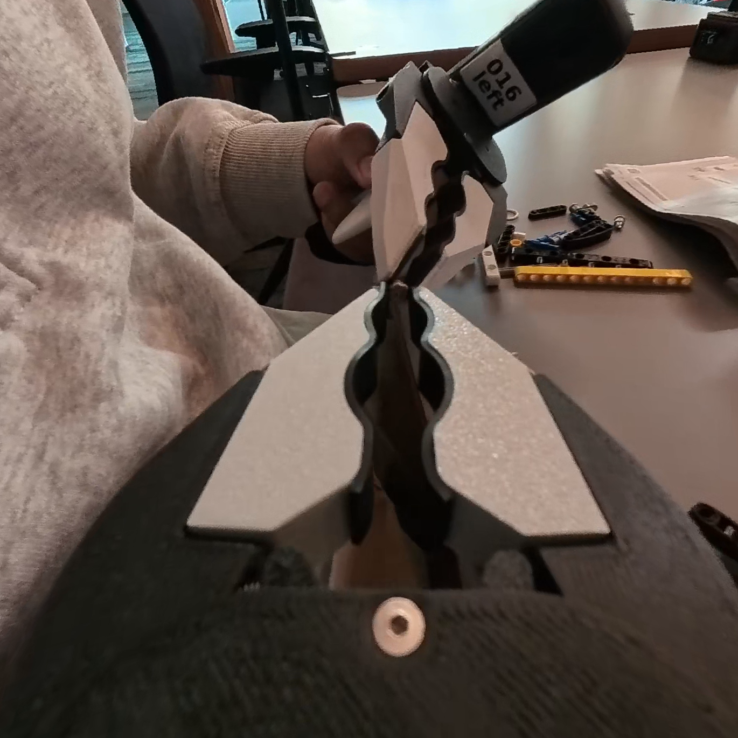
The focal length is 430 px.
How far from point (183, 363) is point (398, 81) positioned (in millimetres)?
153

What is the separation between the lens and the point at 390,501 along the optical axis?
18.2cm

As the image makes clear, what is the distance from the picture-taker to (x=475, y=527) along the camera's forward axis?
0.07 metres

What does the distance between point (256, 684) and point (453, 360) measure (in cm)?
6.7

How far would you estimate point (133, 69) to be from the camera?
2.80 metres

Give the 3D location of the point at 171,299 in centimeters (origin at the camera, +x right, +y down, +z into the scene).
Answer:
(-8.4, -3.1, 19.1)

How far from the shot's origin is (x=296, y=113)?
0.81 meters

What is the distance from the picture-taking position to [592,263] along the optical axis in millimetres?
261

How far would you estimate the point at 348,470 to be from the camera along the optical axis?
75mm

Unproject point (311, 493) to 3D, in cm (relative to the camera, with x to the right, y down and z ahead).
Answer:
(-0.9, 1.9, 7.2)

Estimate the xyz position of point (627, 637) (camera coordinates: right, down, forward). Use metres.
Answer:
(0.030, 0.030, 0.050)

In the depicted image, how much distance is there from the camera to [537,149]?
0.41 m

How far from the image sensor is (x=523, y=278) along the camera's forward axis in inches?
10.25

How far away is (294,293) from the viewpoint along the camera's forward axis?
0.83 metres

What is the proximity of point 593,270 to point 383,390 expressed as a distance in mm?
151
